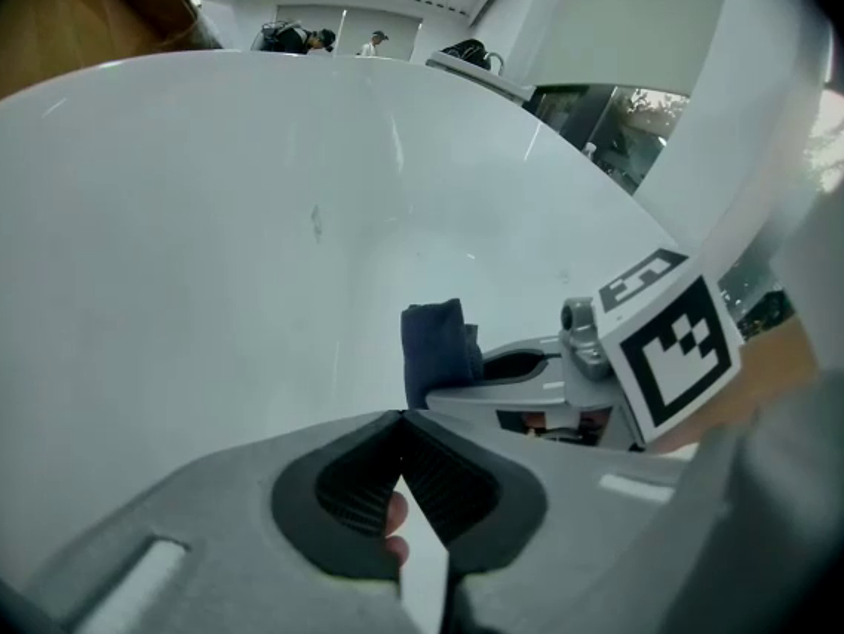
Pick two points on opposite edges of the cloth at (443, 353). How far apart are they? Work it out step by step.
Real size: about 5.9 cm
Endpoints: (403, 359), (478, 348)
Size in pixels = sqrt((478 - 403)^2 + (359 - 348)^2) = 76 px
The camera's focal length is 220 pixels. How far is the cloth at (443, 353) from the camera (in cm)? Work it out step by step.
Distance from the camera = focal length * real size / size in pixels = 220 * 5.9 / 76 = 17.1 cm
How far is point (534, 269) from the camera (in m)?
0.504
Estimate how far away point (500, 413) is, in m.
0.128
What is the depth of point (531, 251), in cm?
52.3
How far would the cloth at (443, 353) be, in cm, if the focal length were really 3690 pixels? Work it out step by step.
Distance from the camera = focal length * real size / size in pixels = 3690 * 5.9 / 76 = 286.5 cm
